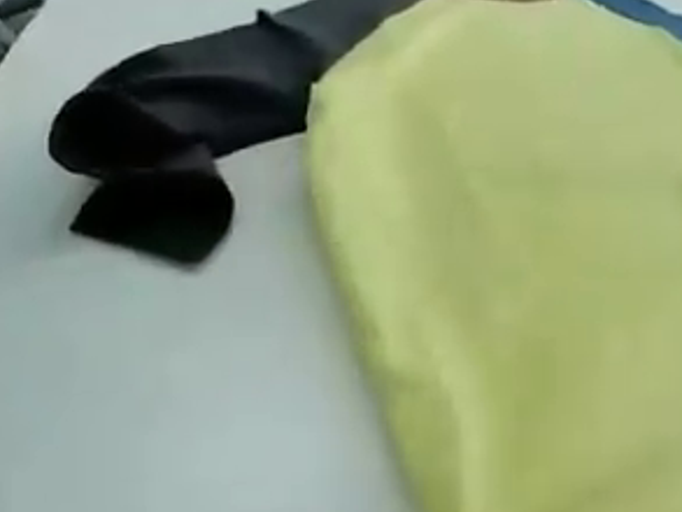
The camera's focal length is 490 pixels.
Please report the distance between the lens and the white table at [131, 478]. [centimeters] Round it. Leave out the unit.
15
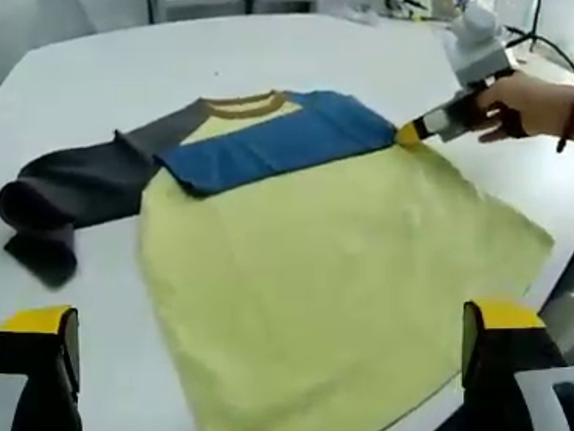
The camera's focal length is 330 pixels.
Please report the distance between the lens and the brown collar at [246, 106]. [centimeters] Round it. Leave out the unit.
45
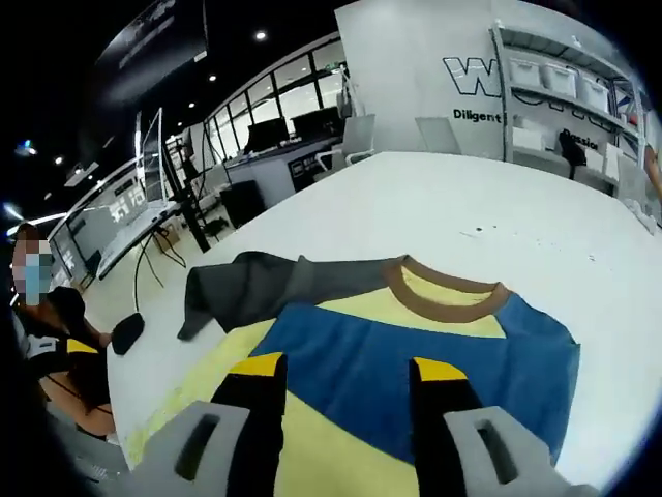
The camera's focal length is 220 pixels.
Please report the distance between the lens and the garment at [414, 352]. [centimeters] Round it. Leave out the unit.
17
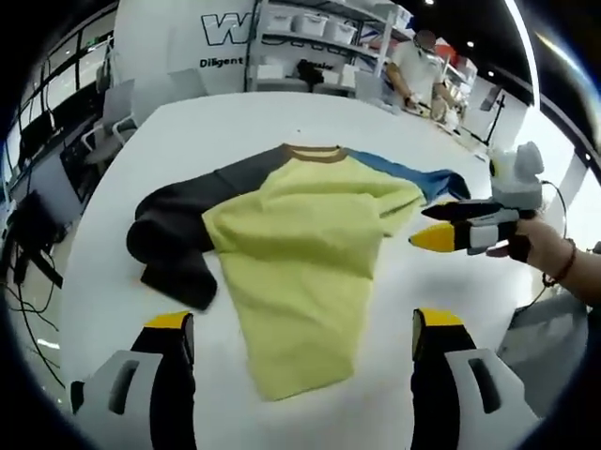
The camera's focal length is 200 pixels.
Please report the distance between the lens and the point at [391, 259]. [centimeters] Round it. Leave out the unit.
22
